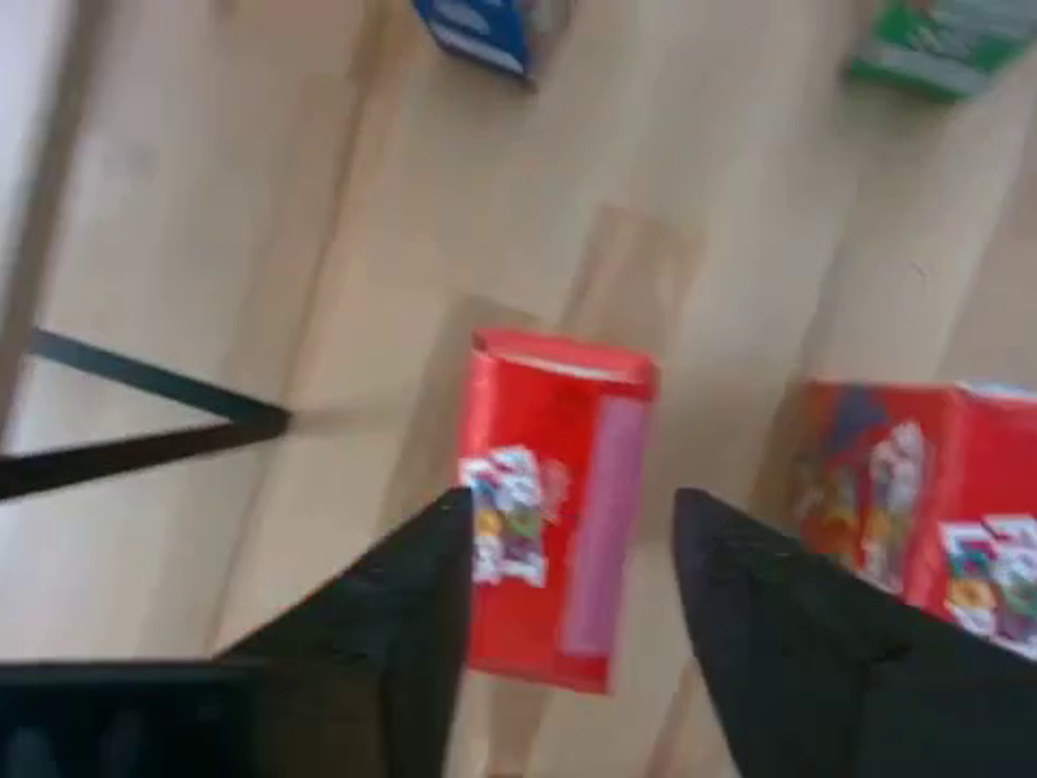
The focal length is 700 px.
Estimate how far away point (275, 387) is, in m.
0.287
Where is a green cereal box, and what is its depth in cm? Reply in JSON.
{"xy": [940, 46], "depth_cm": 20.7}
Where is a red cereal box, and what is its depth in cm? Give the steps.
Position in the image: (560, 392)
Edge pixels: (514, 675), (568, 340)
Apparent size = sqrt((568 - 514)^2 + (675 - 340)^2) = 339 px
Physical size ≈ 7.1 cm
Depth = focal length * physical size / apparent size = 700 * 7.1 / 339 = 14.7 cm
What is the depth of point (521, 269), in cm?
26.8
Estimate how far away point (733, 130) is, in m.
0.253
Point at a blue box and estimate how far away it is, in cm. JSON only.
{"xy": [502, 33], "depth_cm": 22.0}
